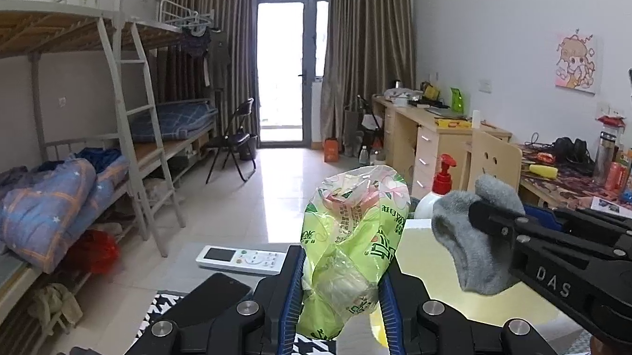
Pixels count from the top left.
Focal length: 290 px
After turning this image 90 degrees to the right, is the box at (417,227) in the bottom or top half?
bottom
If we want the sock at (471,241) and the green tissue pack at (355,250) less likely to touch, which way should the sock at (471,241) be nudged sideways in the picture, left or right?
right
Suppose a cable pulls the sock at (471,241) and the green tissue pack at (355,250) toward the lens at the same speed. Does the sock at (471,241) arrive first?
no
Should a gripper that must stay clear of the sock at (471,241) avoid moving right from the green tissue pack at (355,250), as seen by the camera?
yes
